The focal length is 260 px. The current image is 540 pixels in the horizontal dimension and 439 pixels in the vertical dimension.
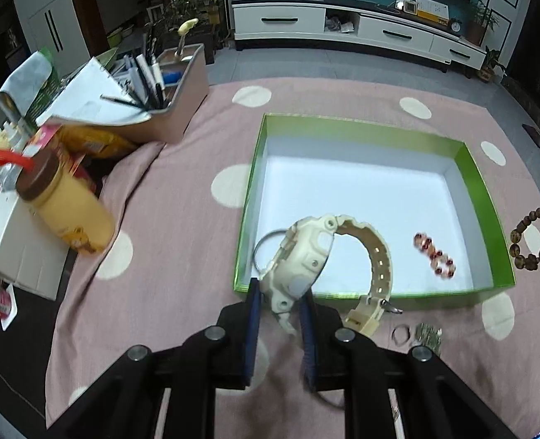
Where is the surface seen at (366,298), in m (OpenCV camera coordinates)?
(0.049, 0.040, 0.118)

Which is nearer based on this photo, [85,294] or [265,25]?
[85,294]

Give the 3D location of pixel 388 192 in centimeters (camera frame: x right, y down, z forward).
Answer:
(15.4, -3.5, 30.4)

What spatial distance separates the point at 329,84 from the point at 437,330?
0.45 m

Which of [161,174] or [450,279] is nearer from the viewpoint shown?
[450,279]

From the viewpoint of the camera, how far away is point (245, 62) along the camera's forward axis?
4.544 ft

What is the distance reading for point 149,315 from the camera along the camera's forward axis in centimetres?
23.4

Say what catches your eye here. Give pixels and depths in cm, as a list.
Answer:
- tabletop [179,248]: 27.4 cm

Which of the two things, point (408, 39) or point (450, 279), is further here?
point (408, 39)

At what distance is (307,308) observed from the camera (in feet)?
0.31

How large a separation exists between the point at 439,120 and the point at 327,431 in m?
0.53

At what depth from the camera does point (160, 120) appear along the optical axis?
31.9cm

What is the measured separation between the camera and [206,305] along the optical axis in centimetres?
24.1

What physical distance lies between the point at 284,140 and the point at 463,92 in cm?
196.0

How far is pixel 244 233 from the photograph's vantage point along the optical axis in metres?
0.21

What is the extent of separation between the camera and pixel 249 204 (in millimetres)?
223

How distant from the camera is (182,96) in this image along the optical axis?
1.114 ft

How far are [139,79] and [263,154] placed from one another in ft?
0.77
